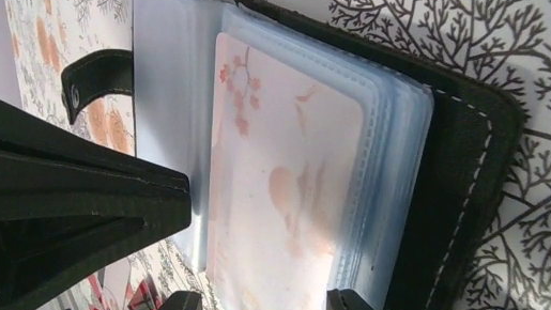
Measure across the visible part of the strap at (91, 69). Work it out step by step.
Physical size ≈ 1.8 cm
Opposite edges: (85, 55), (104, 95)
Size in the image = sqrt((104 - 85)^2 + (95 - 55)^2) = 44 px
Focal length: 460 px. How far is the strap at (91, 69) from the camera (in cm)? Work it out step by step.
Depth = focal length * physical size / size in the image = 460 * 1.8 / 44 = 18.8 cm
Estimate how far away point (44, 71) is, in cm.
40.6
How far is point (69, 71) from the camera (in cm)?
18.4
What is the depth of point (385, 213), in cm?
8.6
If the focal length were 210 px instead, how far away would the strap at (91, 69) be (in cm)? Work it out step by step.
Depth = focal length * physical size / size in the image = 210 * 1.8 / 44 = 8.6 cm
